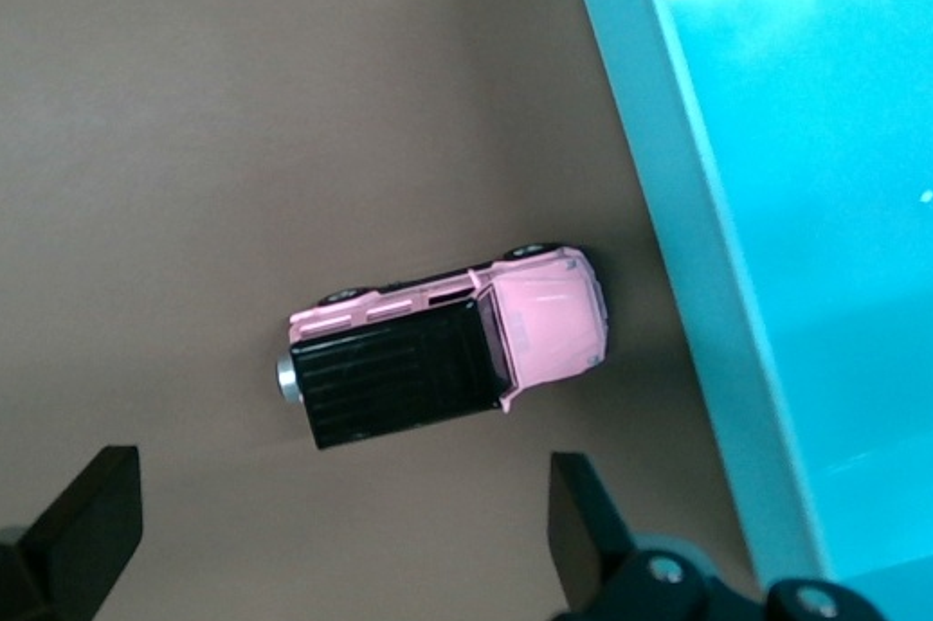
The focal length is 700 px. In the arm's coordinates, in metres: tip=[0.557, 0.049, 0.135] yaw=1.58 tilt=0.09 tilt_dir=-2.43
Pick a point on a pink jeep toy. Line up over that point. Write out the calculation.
Pink jeep toy: at (415, 353)
Where the gripper would land: (381, 356)
Error right in the picture ≈ 0.013 m
Error up in the picture ≈ 0.001 m
Picture right, in the arm's axes = (cos(yaw), sin(yaw)) = (cos(1.58), sin(1.58)) = (-0.009, 1.000)
Picture up, in the arm's axes = (-sin(yaw), cos(yaw)) = (-1.000, -0.009)
Move = error right * picture right + error up * picture up = 0.013 * (-0.009, 1.000) + 0.001 * (-1.000, -0.009) = (-0.001, 0.013) m
Goal = tip + move = (0.557, 0.049) + (-0.001, 0.013) = (0.556, 0.062) m
Length of the move = sqrt((-0.001)^2 + 0.013^2) = 0.013 m
Lined up before moving (within 0.02 m)? 0.013 < 0.02, so yes
